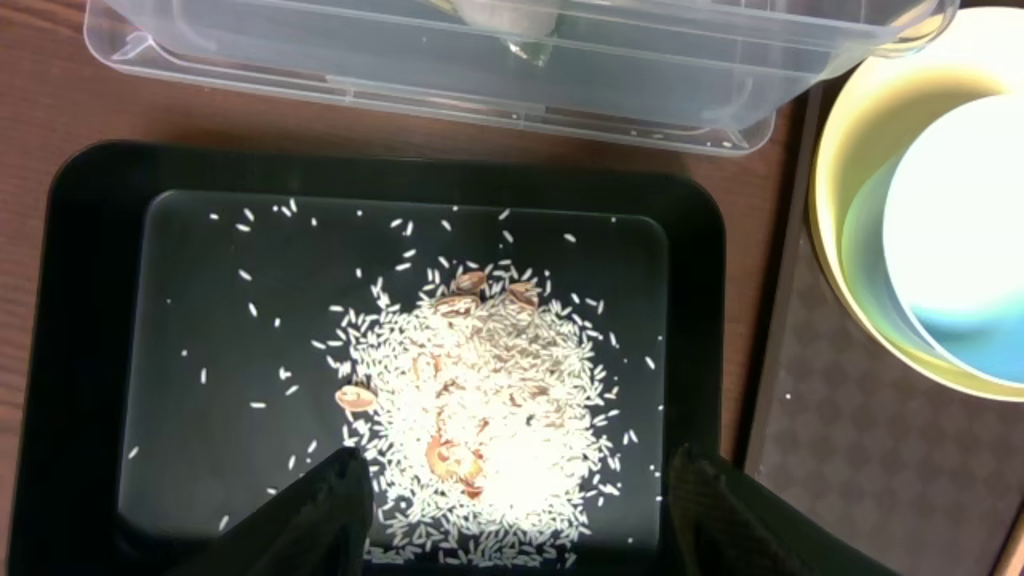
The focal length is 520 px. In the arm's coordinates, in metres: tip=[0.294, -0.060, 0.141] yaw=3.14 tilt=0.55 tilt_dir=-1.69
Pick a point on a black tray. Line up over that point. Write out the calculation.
Black tray: at (108, 184)
Spot straight below the gripper: (491, 391)
Gap right in the image ≈ -0.162 m
Gap up in the image ≈ 0.088 m
Image right, in the arm's axes = (cos(yaw), sin(yaw)) = (cos(3.14), sin(3.14)) = (-1.000, 0.002)
Image up, in the arm's axes = (-sin(yaw), cos(yaw)) = (-0.002, -1.000)
Move = gap right × image right + gap up × image up = -0.162 × (-1.000, 0.002) + 0.088 × (-0.002, -1.000) = (0.162, -0.088) m
New position = tip + move = (0.294, -0.060) + (0.162, -0.088) = (0.456, -0.148) m
Length of the move = √(0.162² + (-0.088)²) = 0.184 m
Lined up already (within 0.02 m)? 0.184 ≥ 0.02, so no
